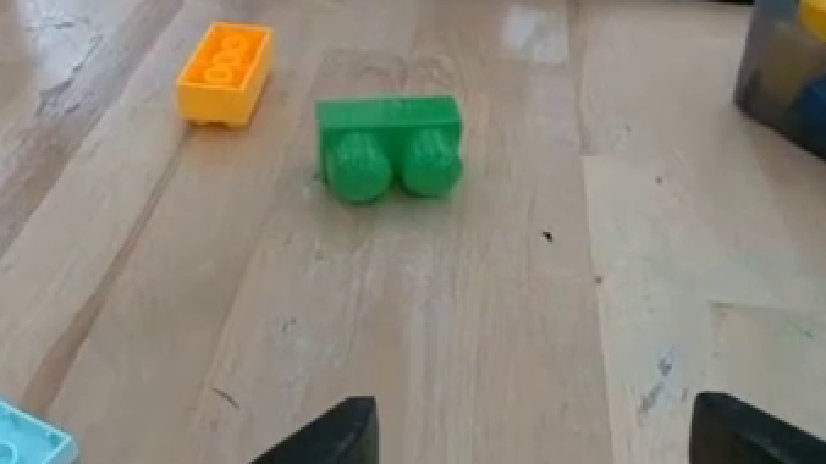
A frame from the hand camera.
To shove the orange block located at x=221, y=79 toward the middle of the image, which side of it do you press on, right or left? Format: JSON Answer: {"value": "left"}
If the arm must stay on the far side of the orange block located at x=221, y=79 from the green block located at x=389, y=135, which side of the orange block located at x=221, y=79 should it be on, left or right? Format: JSON Answer: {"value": "left"}
